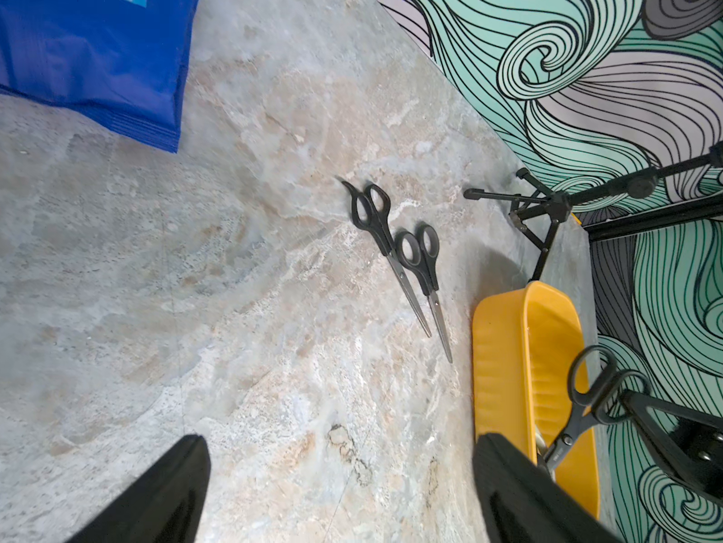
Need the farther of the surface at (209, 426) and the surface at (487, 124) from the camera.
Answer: surface at (487, 124)
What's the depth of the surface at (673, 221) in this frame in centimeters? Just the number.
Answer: 67.3
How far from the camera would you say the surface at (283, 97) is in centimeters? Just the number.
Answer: 24.1
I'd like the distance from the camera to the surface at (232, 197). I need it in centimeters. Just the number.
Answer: 20.1
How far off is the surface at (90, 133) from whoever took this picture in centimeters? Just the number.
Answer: 15.5
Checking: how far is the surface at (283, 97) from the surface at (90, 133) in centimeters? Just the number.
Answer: 13.4
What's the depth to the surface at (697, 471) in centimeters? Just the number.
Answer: 30.5
